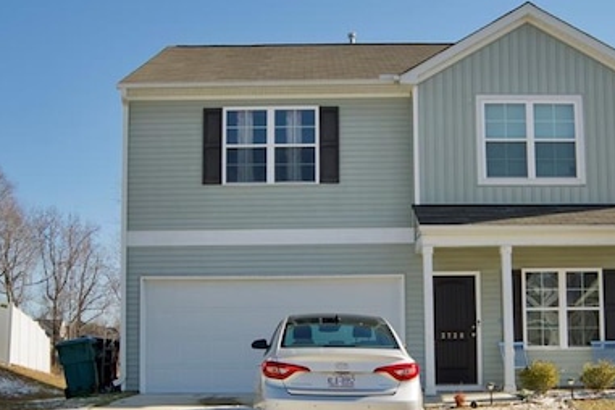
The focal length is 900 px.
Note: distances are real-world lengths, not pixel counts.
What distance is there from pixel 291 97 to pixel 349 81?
1.11 metres

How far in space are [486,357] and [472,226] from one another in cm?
271

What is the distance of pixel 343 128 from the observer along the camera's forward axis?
16.7 meters

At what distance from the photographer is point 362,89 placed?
16.6m

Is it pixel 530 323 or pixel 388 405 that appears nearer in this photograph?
pixel 388 405

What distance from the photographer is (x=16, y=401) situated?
15.7 meters

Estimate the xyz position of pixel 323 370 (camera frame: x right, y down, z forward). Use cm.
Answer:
(16, 165, 904)

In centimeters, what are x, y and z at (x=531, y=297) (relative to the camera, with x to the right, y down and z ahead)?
(415, 172, 1646)

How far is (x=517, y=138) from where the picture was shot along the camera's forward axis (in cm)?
1634

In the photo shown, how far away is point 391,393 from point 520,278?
317 inches

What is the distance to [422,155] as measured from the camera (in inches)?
643

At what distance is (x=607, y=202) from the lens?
1611cm

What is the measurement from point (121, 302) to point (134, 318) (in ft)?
1.22

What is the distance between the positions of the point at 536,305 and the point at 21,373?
41.4 ft

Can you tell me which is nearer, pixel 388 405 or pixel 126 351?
pixel 388 405

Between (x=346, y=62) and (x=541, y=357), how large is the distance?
6.90 meters

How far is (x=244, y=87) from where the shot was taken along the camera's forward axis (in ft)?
54.6

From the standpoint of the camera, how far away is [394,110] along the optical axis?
1676 centimetres

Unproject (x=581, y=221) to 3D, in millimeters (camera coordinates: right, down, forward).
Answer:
(4692, 288, 15143)

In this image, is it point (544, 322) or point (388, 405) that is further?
point (544, 322)

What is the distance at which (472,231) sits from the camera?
15048 mm
